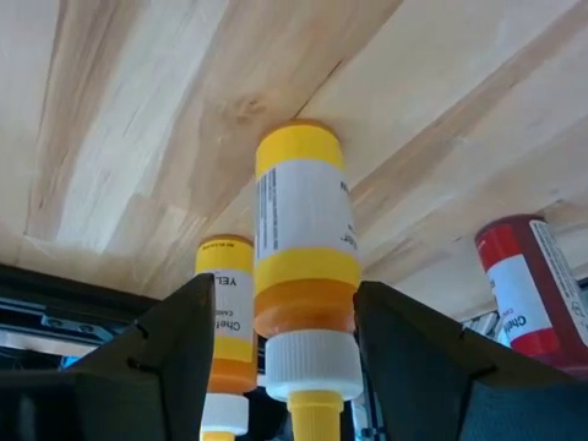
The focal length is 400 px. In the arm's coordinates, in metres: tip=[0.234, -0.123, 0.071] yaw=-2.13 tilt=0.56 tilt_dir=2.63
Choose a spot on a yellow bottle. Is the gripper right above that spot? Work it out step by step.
Yellow bottle: at (308, 271)
Going straight down, the gripper lands at: (285, 241)
Gap right in the image ≈ 0.007 m
Gap up in the image ≈ -0.003 m
Image right, in the arm's axes = (cos(yaw), sin(yaw)) = (cos(-2.13), sin(-2.13)) = (-0.531, -0.848)
Image up, in the arm's axes = (-sin(yaw), cos(yaw)) = (0.848, -0.531)
Move = gap right × image right + gap up × image up = 0.007 × (-0.531, -0.848) + (-0.003) × (0.848, -0.531) = (-0.006, -0.004) m
Goal = tip + move = (0.234, -0.123) + (-0.006, -0.004) = (0.228, -0.127) m
Length of the move = √((-0.006)² + (-0.004)²) = 0.007 m
Lined up (within 0.02 m)? 0.007 < 0.02, so yes
